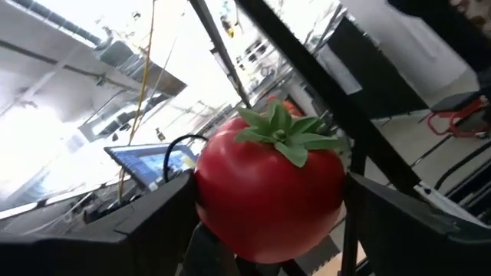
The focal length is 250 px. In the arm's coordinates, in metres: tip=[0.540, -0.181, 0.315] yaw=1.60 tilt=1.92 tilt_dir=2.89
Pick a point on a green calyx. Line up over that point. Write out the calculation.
Green calyx: pixel (278, 129)
Going straight down, the gripper lands at: (270, 183)
Offset right in the picture ≈ 0.016 m
Offset up in the picture ≈ -0.009 m (measured parallel to the ground, though from here the point appears above the landing spot)
Picture right, in the arm's axes = (cos(yaw), sin(yaw)) = (cos(1.60), sin(1.60)) = (-0.029, 1.000)
Picture up, in the arm's axes = (-sin(yaw), cos(yaw)) = (-1.000, -0.029)
Move = offset right · picture right + offset up · picture up = 0.016 · (-0.029, 1.000) + (-0.009) · (-1.000, -0.029) = (0.009, 0.016) m
New position = tip + move = (0.540, -0.181) + (0.009, 0.016) = (0.549, -0.165) m
Length of the move = √(0.009² + 0.016²) = 0.018 m
Lined up before moving (within 0.02 m)? 0.018 < 0.02, so yes
